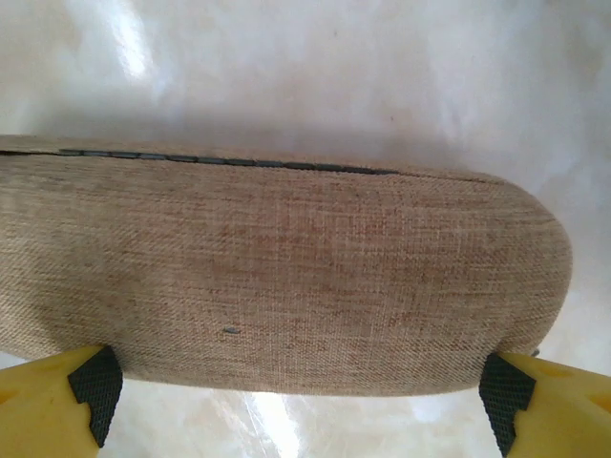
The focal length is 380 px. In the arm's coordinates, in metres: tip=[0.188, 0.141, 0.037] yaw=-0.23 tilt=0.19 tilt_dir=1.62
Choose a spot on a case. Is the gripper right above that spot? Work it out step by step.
Case: at (277, 277)
Where the gripper would land: (302, 369)
Gap right in the image ≈ -0.005 m
Gap up in the image ≈ 0.027 m
Image right, in the arm's axes = (cos(yaw), sin(yaw)) = (cos(-0.23), sin(-0.23)) = (0.974, -0.228)
Image up, in the arm's axes = (-sin(yaw), cos(yaw)) = (0.228, 0.974)
Move = gap right · image right + gap up · image up = -0.005 · (0.974, -0.228) + 0.027 · (0.228, 0.974) = (0.001, 0.027) m
Target = tip + move = (0.188, 0.141) + (0.001, 0.027) = (0.189, 0.168) m
Distance to move = √(0.001² + 0.027²) = 0.027 m
Lined up (within 0.02 m)? 0.027 ≥ 0.02, so no
